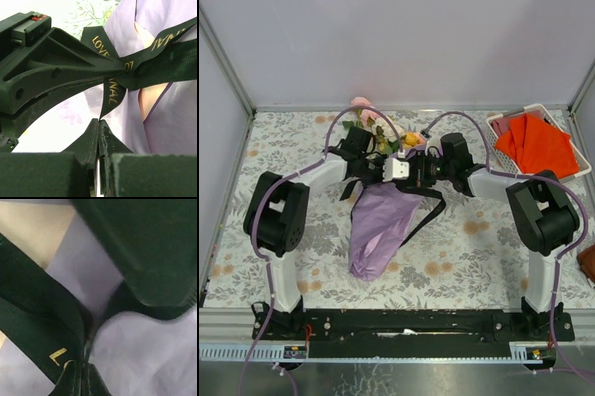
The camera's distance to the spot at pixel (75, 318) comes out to 13.6 centimetres.
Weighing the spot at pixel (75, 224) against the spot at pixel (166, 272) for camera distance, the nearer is the spot at pixel (166, 272).
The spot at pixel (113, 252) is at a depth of 7.5 centimetres.
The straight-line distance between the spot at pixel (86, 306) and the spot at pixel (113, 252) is 6.1 centimetres.
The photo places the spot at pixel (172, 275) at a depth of 8.2 centimetres.
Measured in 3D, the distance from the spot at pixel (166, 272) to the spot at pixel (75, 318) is 6.2 centimetres.
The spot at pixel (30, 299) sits 13.6 centimetres from the camera.
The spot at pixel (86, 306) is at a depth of 13.4 centimetres.
